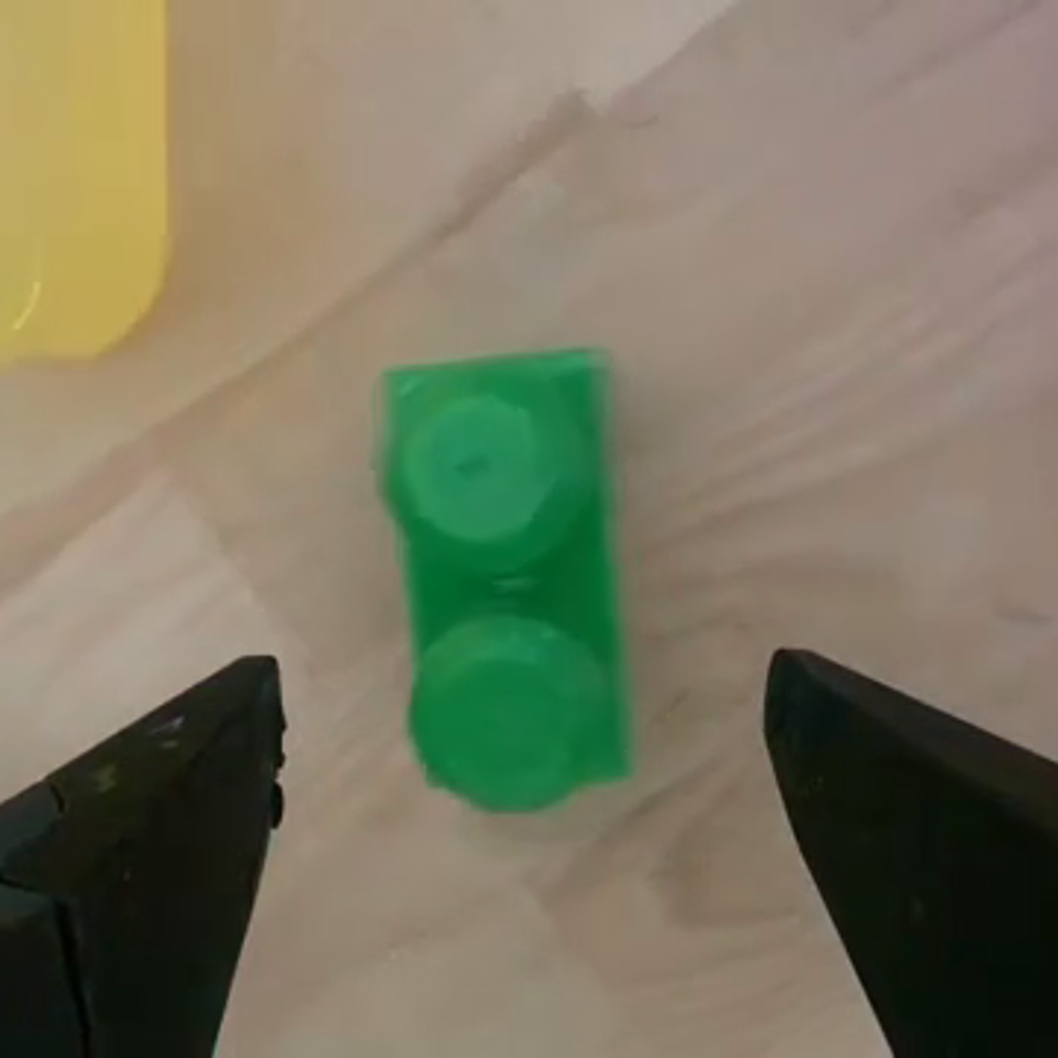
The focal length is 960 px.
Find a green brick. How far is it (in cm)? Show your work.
Location: (501, 574)
Endpoints: (490, 361), (517, 810)
Span in the image = √((517 − 490)² + (810 − 361)²) = 450 px
True span ≈ 5.8 cm
Distance from the camera = focal length × true span / span in the image = 960 × 5.8 / 450 = 12.4 cm
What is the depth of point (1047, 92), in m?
0.13
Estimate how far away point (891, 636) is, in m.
0.15
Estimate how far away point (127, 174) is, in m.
0.16
